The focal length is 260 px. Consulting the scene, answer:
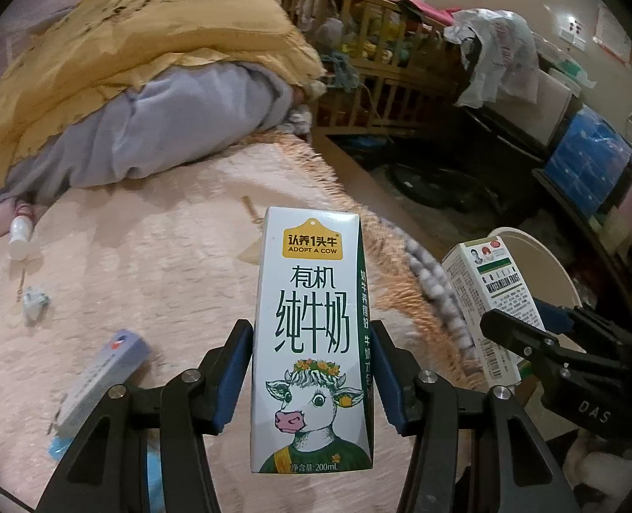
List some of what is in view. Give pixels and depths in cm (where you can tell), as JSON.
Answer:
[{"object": "pink bedspread", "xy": [142, 263], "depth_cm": 24.4}, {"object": "crumpled wrapper", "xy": [35, 303]}, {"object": "blue wrapper", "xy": [151, 463]}, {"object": "small white bottle", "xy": [19, 237]}, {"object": "small grey-blue box", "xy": [104, 378], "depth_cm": 13.0}]

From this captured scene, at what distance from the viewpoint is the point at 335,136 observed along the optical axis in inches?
41.27

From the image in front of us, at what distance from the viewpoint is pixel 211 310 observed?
0.217 m

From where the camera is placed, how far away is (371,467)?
0.075 meters

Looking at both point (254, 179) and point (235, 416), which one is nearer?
point (235, 416)

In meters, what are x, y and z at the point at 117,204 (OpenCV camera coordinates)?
(-0.277, -0.076, 0.287)

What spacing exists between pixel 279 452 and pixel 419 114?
53.86 inches

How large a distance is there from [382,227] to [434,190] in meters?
1.051

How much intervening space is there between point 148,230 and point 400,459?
1.127 ft

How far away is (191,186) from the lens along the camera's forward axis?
304 millimetres

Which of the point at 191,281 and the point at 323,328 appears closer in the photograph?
the point at 323,328

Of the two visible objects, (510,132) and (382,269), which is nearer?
(382,269)

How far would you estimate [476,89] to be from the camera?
0.692 meters

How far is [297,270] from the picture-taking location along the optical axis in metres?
0.111

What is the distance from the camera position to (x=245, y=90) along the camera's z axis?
0.981 feet

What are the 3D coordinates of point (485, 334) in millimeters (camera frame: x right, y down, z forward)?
(104, 47, 132)

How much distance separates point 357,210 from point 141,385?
0.278m

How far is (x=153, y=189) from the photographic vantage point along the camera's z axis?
11.98 inches
